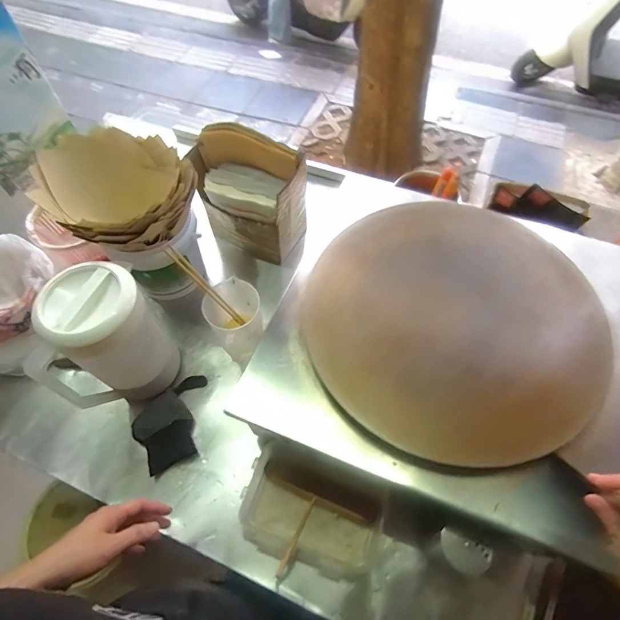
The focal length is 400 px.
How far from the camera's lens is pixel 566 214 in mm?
690

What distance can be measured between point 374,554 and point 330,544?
2.53 inches

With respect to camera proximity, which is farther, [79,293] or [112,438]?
[112,438]

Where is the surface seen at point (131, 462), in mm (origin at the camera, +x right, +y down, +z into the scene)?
(-294, 250, 654)

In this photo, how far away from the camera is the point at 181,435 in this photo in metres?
0.66

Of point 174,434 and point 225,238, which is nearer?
point 174,434

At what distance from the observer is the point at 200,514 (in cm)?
61.6

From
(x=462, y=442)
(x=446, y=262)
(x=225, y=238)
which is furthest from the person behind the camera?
(x=225, y=238)

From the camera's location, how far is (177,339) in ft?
2.48

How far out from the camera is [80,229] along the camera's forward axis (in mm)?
569

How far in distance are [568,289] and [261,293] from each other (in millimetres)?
570

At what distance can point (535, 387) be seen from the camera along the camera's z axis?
48.2 cm

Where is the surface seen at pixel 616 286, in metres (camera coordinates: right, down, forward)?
(0.451, -0.035, 0.585)

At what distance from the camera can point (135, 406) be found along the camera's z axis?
0.70m

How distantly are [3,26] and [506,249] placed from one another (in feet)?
5.32

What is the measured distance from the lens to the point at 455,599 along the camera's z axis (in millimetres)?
531

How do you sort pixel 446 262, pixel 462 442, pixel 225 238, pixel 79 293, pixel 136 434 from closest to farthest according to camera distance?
1. pixel 462 442
2. pixel 79 293
3. pixel 446 262
4. pixel 136 434
5. pixel 225 238

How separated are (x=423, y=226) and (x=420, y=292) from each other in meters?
0.13

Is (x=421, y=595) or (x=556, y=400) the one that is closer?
(x=556, y=400)

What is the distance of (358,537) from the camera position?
0.58 meters

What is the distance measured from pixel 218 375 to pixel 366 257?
33.9cm

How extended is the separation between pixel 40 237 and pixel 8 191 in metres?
0.86

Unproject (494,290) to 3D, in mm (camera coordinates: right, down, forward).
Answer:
(253, -26, 545)
